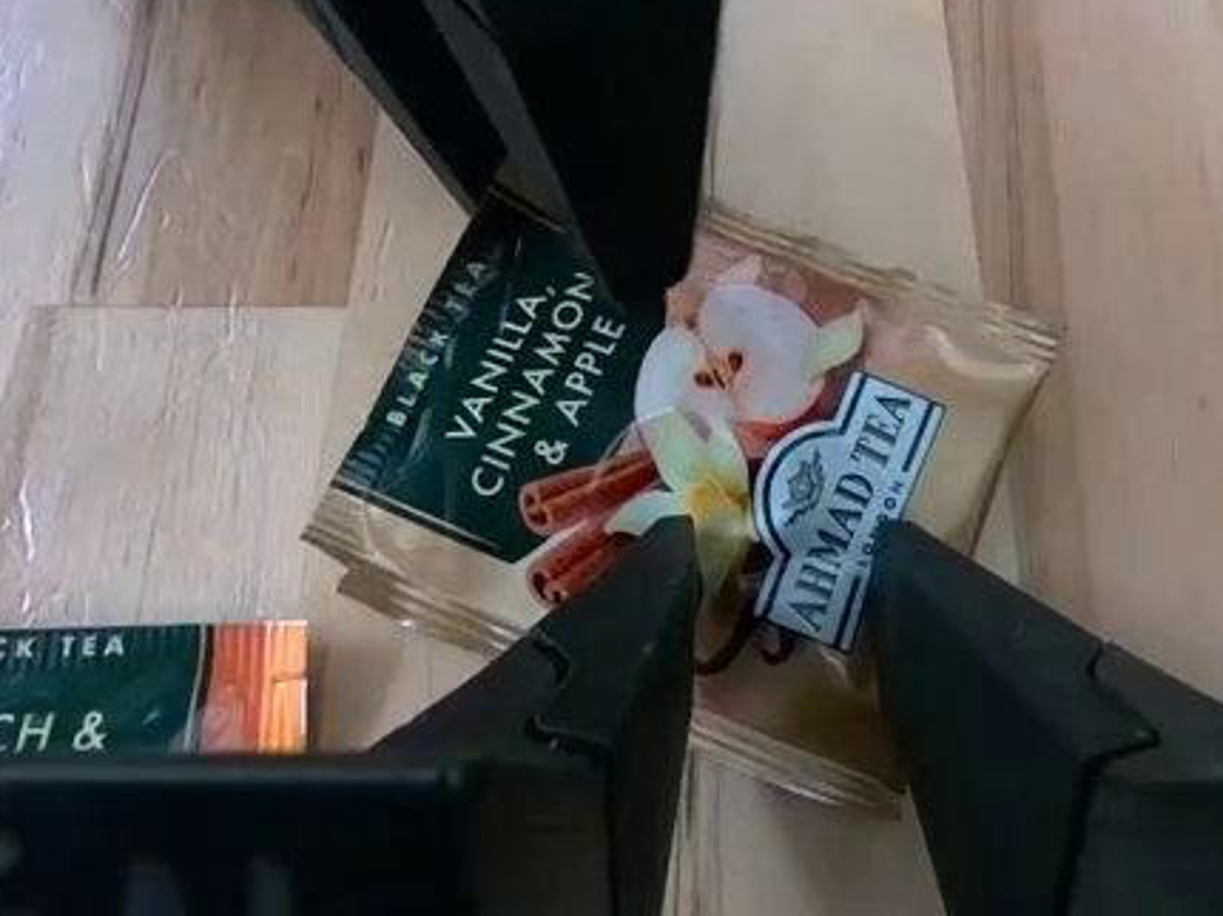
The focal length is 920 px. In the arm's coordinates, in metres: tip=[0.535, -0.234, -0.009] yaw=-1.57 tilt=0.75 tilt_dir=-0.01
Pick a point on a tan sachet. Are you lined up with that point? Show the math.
Tan sachet: pixel (794, 408)
Where the gripper would land if it went straight down: (799, 572)
Offset right in the picture: about -0.001 m
Offset up in the picture: about 0.017 m
Picture right, in the arm's axes = (cos(yaw), sin(yaw)) = (cos(-1.57), sin(-1.57)) = (0.001, -1.000)
Picture up, in the arm's axes = (-sin(yaw), cos(yaw)) = (1.000, 0.001)
Move = offset right * picture right + offset up * picture up = -0.001 * (0.001, -1.000) + 0.017 * (1.000, 0.001) = (0.017, 0.001) m
Goal = tip + move = (0.535, -0.234) + (0.017, 0.001) = (0.552, -0.233) m
Distance to move = sqrt(0.017^2 + 0.001^2) = 0.017 m
Lined up (within 0.02 m)? 0.017 < 0.02, so yes
